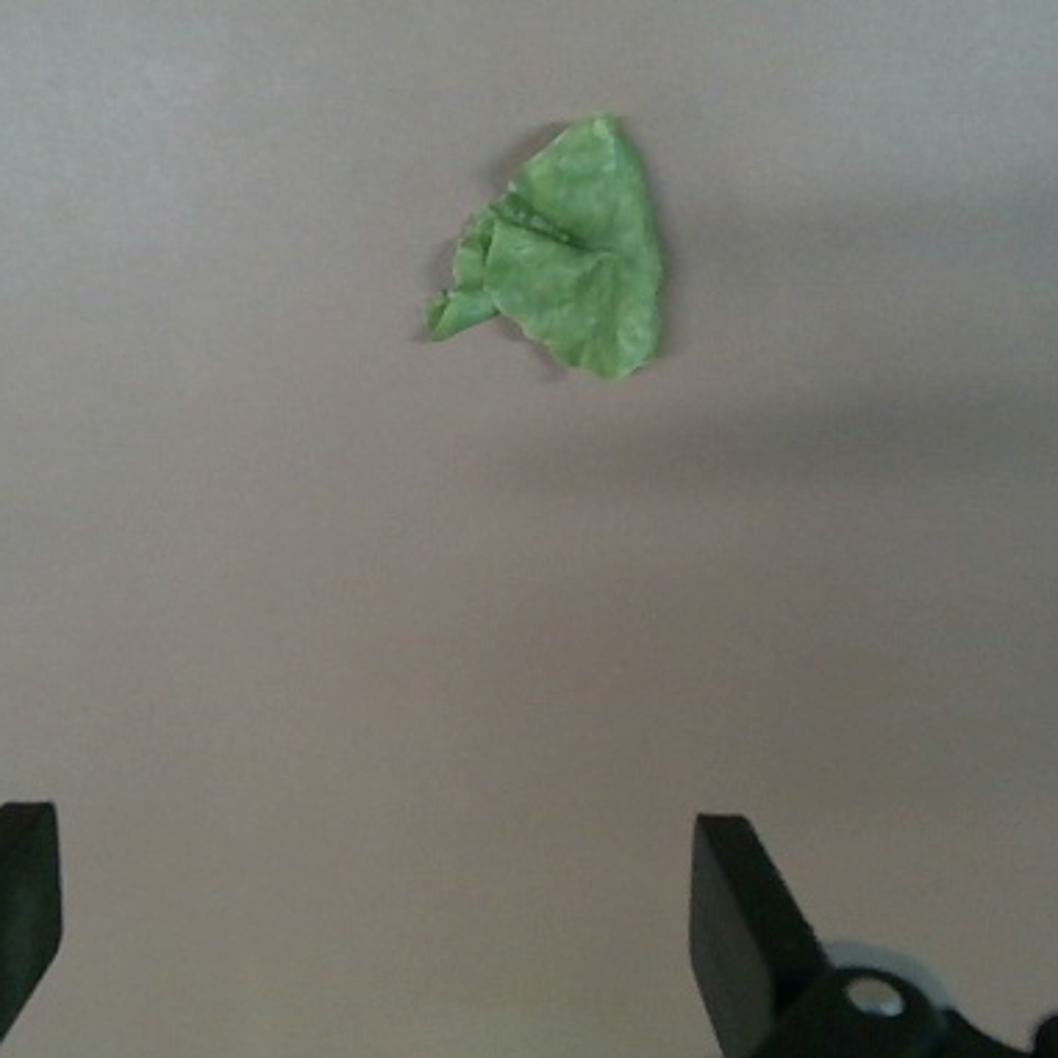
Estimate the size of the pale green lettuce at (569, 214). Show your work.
True span ≈ 9.7 cm
Edge pixels: (539, 340), (593, 118)
Span in the image = √((593 − 539)² + (340 − 118)²) = 228 px
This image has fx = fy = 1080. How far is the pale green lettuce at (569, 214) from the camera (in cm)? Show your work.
Depth = focal length × true span ÷ span in the image = 1080 × 9.7 ÷ 228 = 45.9 cm
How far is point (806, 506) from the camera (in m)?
0.521
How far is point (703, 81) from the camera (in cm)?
47.1
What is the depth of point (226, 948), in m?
0.580
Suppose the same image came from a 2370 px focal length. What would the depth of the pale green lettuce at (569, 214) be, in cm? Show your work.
Depth = focal length × true span ÷ span in the image = 2370 × 9.7 ÷ 228 = 100.8 cm
